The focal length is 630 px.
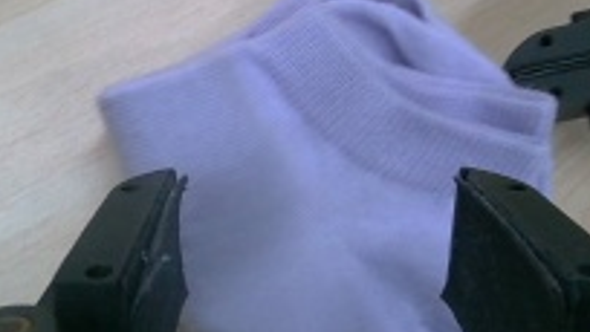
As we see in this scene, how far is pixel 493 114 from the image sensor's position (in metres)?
0.132

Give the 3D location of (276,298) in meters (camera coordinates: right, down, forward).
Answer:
(-0.004, 0.025, 0.119)

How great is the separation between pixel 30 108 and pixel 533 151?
107mm

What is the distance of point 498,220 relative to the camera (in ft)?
0.281

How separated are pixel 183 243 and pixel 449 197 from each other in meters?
0.057

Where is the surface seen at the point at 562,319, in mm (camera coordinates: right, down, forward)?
(29, 17, 70)

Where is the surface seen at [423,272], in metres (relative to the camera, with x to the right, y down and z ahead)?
(0.026, 0.022, 0.129)

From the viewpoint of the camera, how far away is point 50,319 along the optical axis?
0.067 m

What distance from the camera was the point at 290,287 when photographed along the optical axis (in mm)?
122

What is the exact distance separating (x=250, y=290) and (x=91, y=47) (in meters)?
0.069

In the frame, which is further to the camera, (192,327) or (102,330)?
(192,327)

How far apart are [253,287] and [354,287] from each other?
2.2cm

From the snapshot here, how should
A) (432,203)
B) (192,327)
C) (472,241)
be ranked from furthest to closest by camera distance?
(432,203)
(192,327)
(472,241)

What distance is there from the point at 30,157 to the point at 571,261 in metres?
0.110

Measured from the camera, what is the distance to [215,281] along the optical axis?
4.52 inches

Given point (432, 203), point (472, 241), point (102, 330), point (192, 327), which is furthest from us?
point (432, 203)

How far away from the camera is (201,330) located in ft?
0.370

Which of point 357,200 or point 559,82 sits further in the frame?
point 559,82

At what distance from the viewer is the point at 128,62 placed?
14.6cm

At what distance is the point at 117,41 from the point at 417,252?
3.27 inches

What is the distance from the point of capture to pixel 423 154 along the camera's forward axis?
13.1cm

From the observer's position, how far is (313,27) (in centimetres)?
14.2

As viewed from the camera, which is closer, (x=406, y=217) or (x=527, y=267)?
(x=527, y=267)
